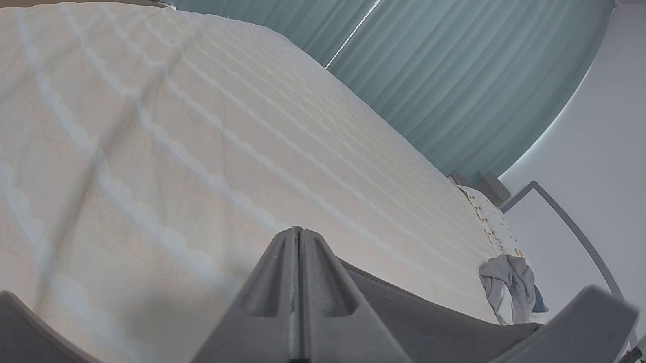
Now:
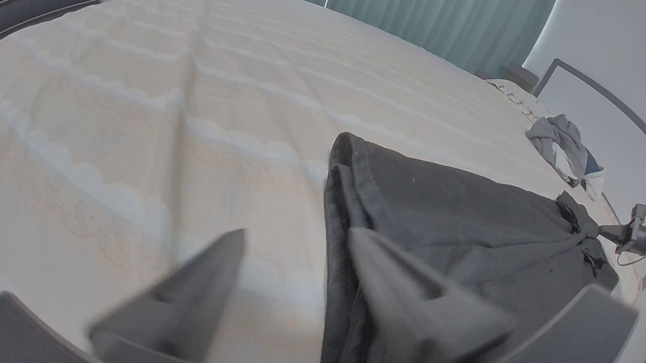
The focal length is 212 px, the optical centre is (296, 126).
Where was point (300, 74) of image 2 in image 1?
[231, 206]
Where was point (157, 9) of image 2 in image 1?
[129, 33]
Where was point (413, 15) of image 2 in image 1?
[410, 101]
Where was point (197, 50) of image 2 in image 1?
[118, 136]
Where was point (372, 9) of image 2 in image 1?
[373, 83]
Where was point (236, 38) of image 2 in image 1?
[185, 114]
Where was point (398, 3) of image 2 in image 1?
[399, 85]
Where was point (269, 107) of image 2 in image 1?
[158, 271]
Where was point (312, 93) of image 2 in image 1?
[228, 249]
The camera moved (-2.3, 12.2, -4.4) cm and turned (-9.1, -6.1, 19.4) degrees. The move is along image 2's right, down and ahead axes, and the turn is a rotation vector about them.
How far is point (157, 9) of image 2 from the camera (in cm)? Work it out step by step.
In image 1: (129, 33)
Lens distortion: too large to triangulate
Estimated depth ≈ 33.4 cm
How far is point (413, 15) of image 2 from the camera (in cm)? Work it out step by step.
In image 1: (410, 101)
Lens distortion: too large to triangulate
Estimated depth ≈ 126.0 cm
